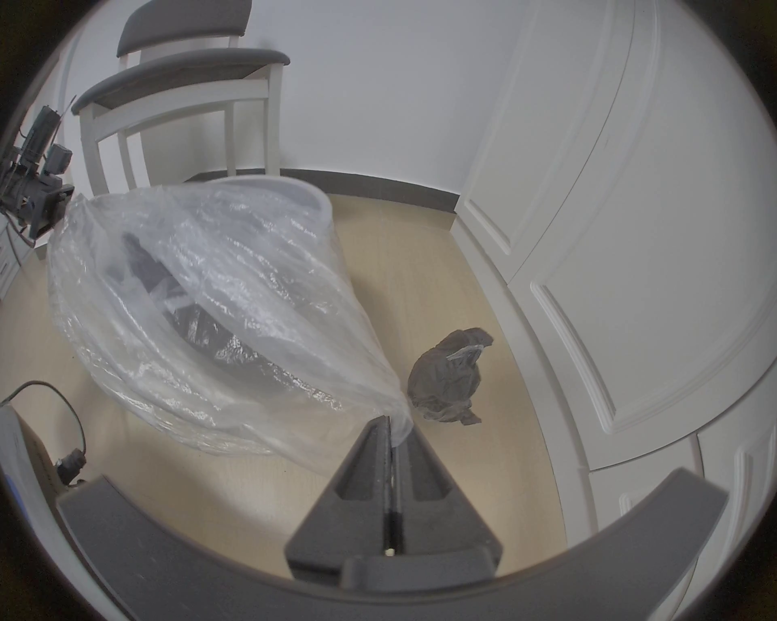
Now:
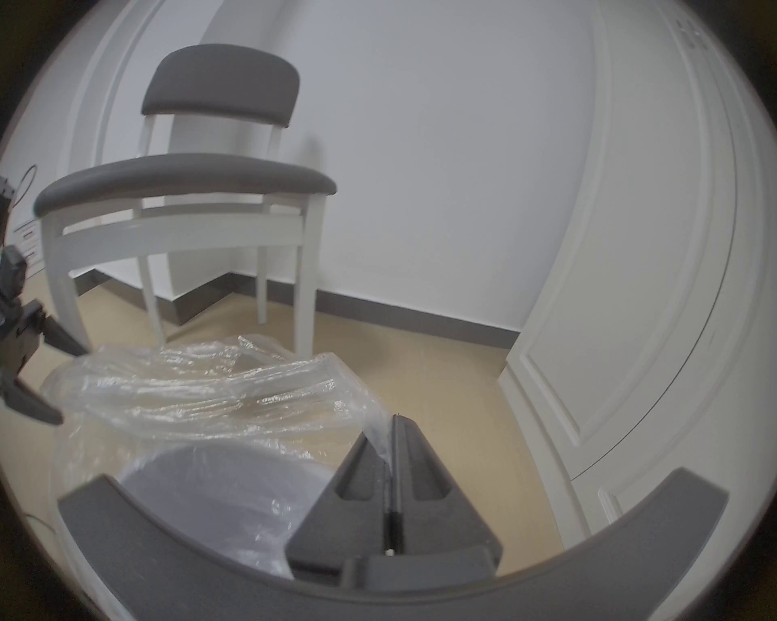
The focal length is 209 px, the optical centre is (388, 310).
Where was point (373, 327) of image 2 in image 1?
[335, 196]
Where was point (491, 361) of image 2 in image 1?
[445, 220]
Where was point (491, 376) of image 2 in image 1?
[443, 229]
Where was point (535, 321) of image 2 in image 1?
[474, 170]
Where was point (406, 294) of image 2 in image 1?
[362, 162]
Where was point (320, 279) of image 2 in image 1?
[282, 157]
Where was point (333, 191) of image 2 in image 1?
[287, 62]
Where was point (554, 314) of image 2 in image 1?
[487, 160]
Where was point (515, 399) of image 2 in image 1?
[462, 240]
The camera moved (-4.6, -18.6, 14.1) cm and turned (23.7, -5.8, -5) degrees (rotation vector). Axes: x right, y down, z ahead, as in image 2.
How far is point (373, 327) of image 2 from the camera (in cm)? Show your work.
Same point in image 1: (335, 196)
Lens distortion: too large to triangulate
Depth ≈ 76.9 cm
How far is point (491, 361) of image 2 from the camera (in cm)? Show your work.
Same point in image 1: (445, 220)
Lens distortion: too large to triangulate
Depth ≈ 73.0 cm
